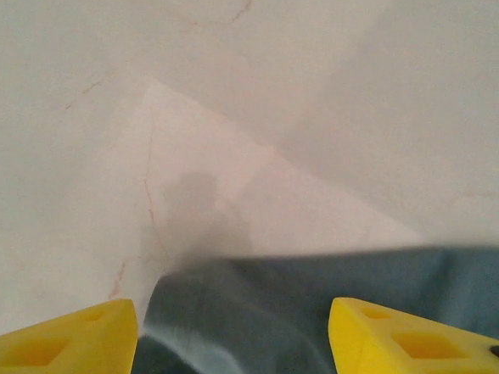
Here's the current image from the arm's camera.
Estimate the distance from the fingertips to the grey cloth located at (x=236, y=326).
About 8.9 cm.

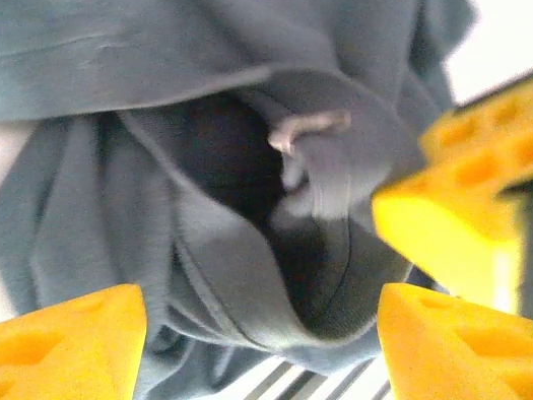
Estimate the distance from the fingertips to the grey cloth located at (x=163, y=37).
About 10.8 cm.

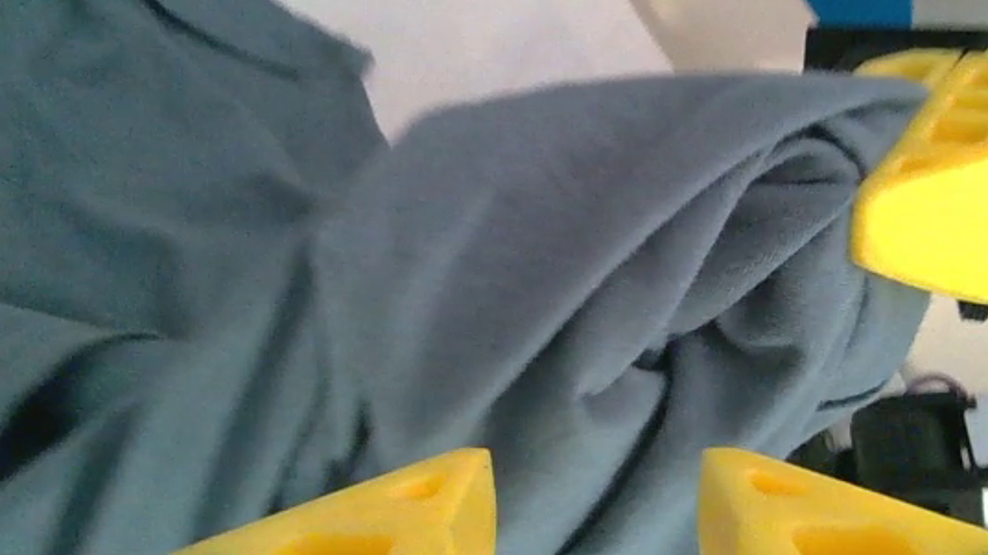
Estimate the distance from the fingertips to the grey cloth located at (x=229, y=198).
About 28.9 cm.

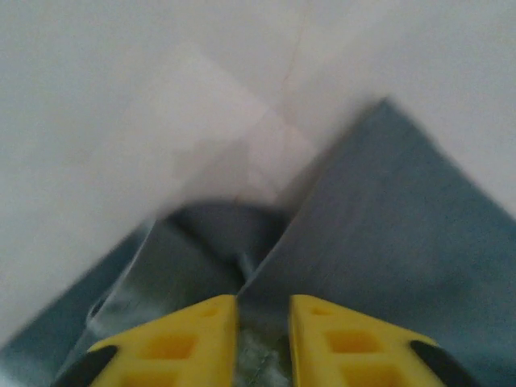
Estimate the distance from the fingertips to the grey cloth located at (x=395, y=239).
About 7.2 cm.

